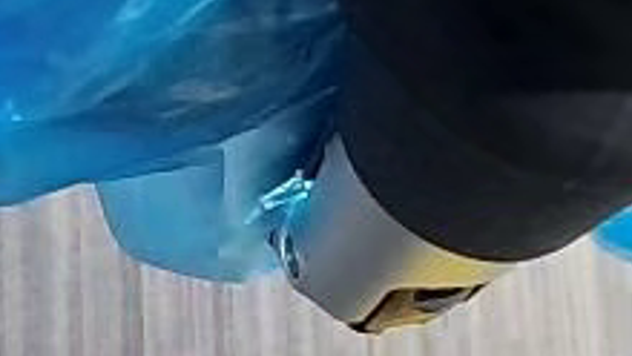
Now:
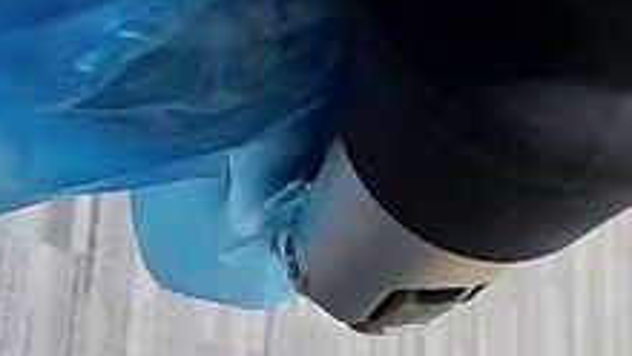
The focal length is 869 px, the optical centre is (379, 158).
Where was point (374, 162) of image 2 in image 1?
on the gripper
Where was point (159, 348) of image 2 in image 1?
hidden
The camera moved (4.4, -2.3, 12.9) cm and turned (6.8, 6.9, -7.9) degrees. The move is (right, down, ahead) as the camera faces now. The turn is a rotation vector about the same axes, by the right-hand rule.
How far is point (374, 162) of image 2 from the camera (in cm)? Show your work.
Same point in image 1: it moves with the camera, so can't triangulate
Depth by eye ≈ 9.4 cm
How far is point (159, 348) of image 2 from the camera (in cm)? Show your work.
Same point in image 1: hidden, so can't triangulate
Depth by eye ≈ 83.0 cm
